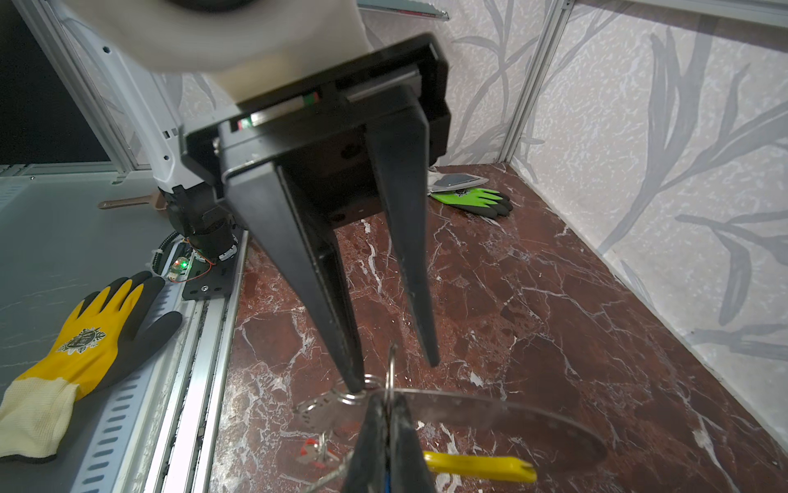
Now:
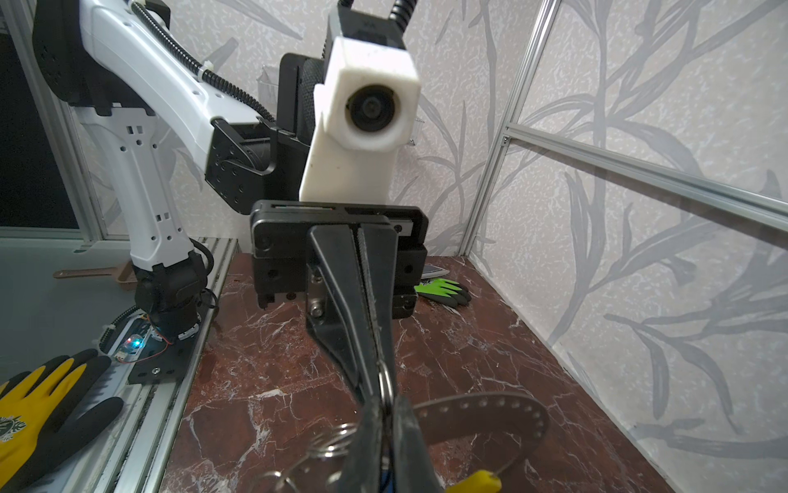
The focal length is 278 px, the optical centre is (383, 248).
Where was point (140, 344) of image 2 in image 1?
[187, 265]
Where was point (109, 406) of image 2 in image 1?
[171, 319]
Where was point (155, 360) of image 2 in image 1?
[202, 279]
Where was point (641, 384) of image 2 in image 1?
[711, 290]
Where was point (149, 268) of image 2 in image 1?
[170, 190]
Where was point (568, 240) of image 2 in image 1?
[641, 129]
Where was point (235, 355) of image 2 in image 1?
[274, 273]
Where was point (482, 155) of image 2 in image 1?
[536, 27]
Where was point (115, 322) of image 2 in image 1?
[161, 246]
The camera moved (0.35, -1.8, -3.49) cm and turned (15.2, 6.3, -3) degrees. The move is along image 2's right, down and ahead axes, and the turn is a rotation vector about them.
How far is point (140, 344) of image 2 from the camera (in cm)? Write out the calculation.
In image 1: (187, 265)
Lens distortion: small
Corrected for the turn = (187, 265) rotated by (-15.2, -6.3, 3) degrees = (122, 334)
Parallax in x = 122 - 140 = -18 px
Pixels from centre = 122 - 383 = -261 px
Depth = (focal length · move right - pixels from centre · move ahead) / parallax = (278 · 0.35 - (-261) · (-3.49)) / (-18) = (97.3 - 910.89) / (-18) = -813.59 / (-18) = 45.2 cm
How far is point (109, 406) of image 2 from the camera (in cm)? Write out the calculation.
In image 1: (171, 319)
Lens distortion: small, but non-square pixels can throw off triangulation
Depth by eye ≈ 35.7 cm
